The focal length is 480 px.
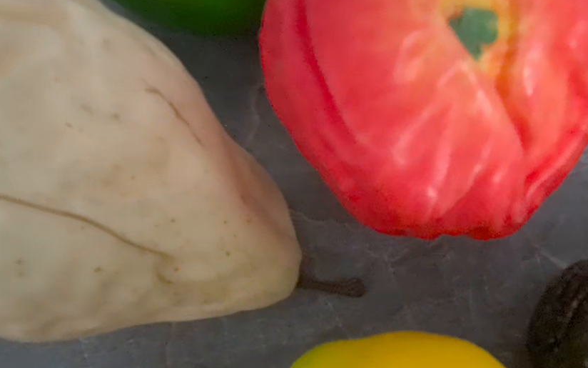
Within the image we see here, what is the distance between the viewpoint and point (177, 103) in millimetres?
107

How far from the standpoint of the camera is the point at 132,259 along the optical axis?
3.99 inches

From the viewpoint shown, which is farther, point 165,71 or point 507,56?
point 165,71

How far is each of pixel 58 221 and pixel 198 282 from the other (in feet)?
0.087

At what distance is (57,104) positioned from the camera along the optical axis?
96mm

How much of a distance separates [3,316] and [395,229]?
70 millimetres

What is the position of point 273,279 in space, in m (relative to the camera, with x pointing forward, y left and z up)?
(0.117, 0.004, -0.021)

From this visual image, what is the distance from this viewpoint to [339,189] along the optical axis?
3.70 inches

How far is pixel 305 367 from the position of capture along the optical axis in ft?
0.332

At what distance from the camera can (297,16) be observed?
8.9 centimetres

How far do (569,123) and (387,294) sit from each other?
0.233 ft

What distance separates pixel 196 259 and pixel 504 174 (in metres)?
0.063

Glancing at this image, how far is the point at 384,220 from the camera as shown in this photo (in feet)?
0.293

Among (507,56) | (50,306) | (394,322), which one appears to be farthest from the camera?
(394,322)

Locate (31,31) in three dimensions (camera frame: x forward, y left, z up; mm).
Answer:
(99, 40, 22)

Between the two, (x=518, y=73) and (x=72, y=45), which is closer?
(x=518, y=73)

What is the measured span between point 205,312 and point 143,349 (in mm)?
31

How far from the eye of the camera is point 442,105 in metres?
0.075

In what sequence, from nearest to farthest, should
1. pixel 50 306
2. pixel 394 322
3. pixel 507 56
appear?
1. pixel 507 56
2. pixel 50 306
3. pixel 394 322

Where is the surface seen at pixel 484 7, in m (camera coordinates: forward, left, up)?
(0.073, -0.029, 0.026)

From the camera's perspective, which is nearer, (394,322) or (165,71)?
(165,71)

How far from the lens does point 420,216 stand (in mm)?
83

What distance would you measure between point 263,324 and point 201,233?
0.044 meters
